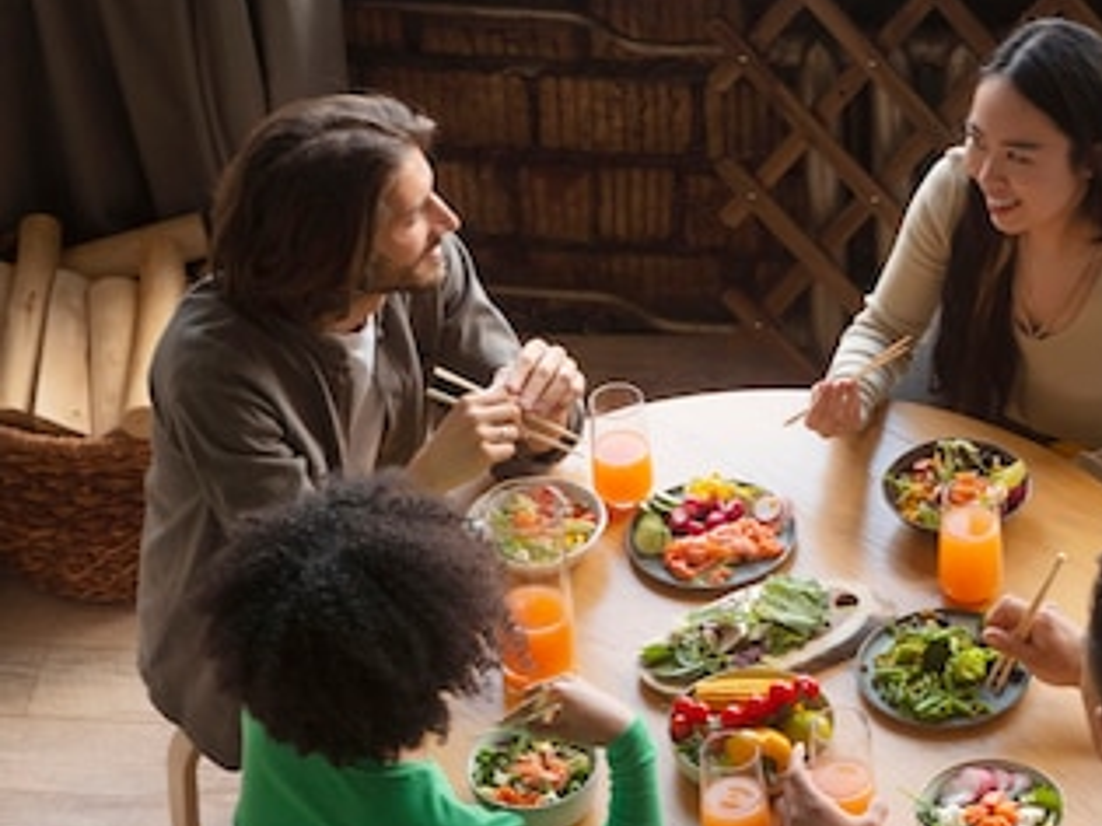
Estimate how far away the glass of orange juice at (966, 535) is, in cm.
278.3
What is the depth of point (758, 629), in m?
2.730
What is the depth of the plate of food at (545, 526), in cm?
292.0
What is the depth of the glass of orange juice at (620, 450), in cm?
297.7
